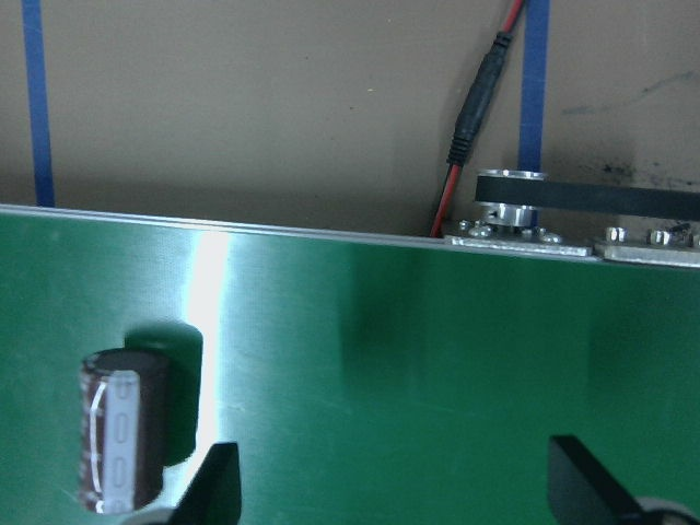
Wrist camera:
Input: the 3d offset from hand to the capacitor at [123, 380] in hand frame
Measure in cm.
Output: left: 9 cm, up: 2 cm, forward: 2 cm
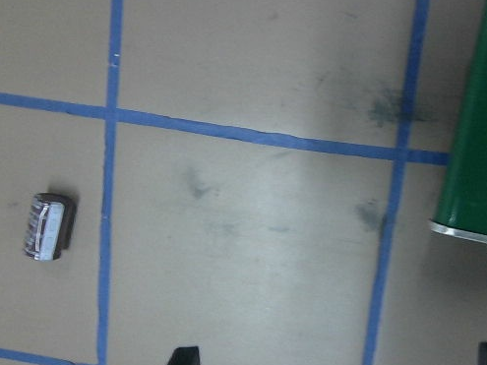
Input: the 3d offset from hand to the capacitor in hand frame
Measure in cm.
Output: left: 21 cm, up: 2 cm, forward: 21 cm
